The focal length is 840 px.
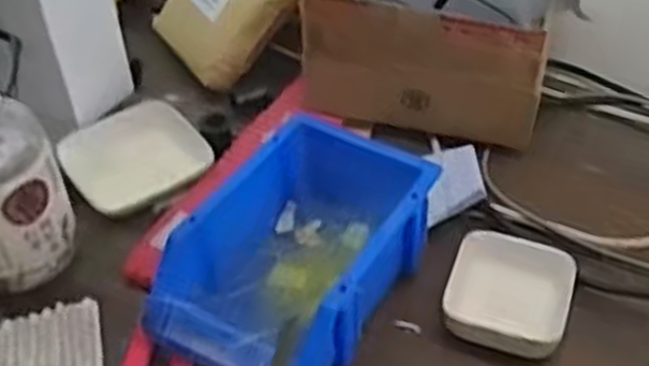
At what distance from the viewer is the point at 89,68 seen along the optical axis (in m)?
0.705

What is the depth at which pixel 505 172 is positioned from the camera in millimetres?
711

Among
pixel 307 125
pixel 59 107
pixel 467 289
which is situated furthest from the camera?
pixel 59 107

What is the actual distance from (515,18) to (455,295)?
0.249 meters

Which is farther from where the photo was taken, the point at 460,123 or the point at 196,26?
the point at 196,26

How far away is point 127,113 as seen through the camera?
743mm

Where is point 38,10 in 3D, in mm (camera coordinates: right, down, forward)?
(-206, -127, 640)

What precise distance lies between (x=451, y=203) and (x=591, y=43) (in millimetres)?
272

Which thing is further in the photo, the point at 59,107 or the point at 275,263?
the point at 59,107

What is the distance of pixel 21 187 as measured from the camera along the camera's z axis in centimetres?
56.2

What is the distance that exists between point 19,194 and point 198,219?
11.2 centimetres

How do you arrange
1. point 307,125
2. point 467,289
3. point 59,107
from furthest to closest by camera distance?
point 59,107
point 307,125
point 467,289

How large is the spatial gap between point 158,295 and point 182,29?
1.022 feet

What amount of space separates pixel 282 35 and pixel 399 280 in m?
0.277

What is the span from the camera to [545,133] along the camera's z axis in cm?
72.9

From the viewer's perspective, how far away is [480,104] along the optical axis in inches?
26.04

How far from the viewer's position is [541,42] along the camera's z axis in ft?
1.992

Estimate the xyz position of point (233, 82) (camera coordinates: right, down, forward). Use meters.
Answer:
(-0.080, -0.091, 0.766)

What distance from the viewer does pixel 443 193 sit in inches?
25.78

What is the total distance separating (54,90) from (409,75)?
27.9 centimetres

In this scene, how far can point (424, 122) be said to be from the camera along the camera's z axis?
27.19 inches

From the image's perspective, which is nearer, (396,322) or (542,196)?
(396,322)

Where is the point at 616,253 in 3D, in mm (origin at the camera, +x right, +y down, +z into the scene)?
(219, 54, 612)
